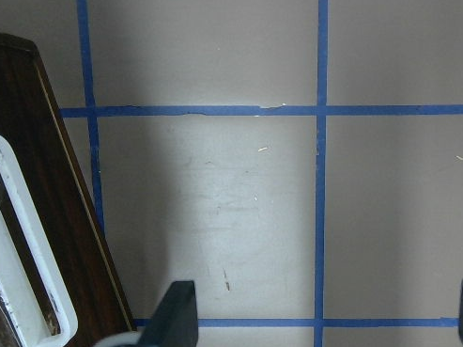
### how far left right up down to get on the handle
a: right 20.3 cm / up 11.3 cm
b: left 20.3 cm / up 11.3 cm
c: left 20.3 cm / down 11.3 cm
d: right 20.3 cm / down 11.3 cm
c

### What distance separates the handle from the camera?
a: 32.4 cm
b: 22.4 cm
a

